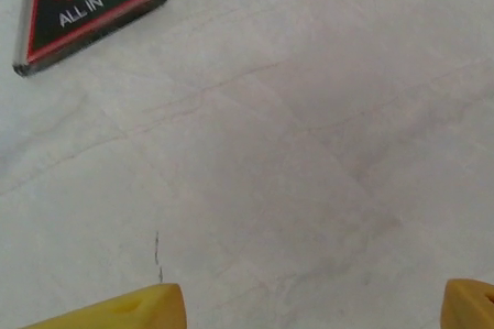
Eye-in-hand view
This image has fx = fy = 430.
Input: Please state the horizontal and vertical adjustment that aligns the gripper's axis with the triangular marker near x=79, y=1.
Output: 100 millimeters left, 45 millimeters up.
Input: Would the triangular marker near x=79, y=1 remain out ahead of the end effector after it moves 200 millimeters forward? Answer yes or no.
Output: No.
